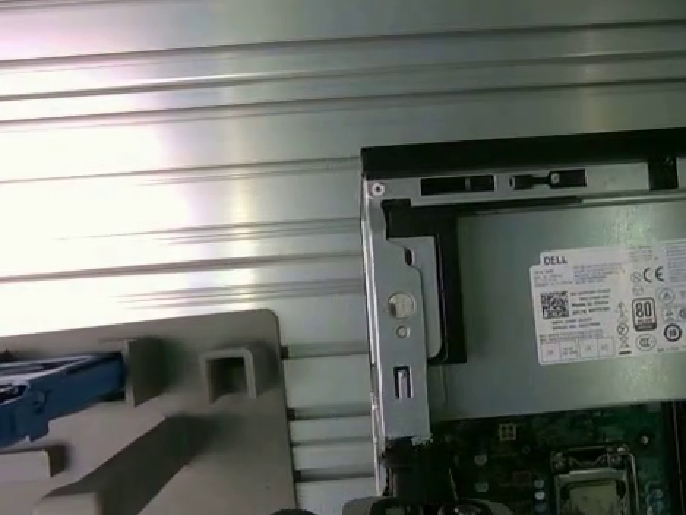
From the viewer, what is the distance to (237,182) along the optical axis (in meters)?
0.381

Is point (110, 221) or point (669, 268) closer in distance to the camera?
point (669, 268)

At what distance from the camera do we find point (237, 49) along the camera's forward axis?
384mm

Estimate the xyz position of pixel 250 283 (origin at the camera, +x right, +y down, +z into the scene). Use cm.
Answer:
(-5.9, 1.7, 37.8)

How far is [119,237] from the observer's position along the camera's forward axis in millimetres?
383

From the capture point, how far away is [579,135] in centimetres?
20.6

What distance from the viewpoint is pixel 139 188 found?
0.383 meters

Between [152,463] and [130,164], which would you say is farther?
[130,164]

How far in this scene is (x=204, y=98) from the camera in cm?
38.4

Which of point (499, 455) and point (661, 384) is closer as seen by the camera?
point (661, 384)

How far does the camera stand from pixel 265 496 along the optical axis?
0.366 metres

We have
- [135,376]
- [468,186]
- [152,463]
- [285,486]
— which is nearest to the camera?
[468,186]

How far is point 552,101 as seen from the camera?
37.4cm

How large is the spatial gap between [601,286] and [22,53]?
0.384m

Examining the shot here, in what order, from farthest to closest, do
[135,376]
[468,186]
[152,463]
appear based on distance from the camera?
1. [135,376]
2. [152,463]
3. [468,186]

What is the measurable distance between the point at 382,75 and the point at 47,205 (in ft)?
0.770

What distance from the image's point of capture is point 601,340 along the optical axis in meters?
0.213

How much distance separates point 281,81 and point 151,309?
0.171m

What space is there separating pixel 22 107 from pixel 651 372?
0.398 meters

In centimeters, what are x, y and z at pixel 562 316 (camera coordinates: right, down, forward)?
(8.3, 2.2, 21.4)

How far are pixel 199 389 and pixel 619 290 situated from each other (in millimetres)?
260

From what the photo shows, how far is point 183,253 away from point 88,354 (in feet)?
0.273

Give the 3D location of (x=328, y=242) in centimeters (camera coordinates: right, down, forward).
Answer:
(-0.9, -1.0, 37.7)
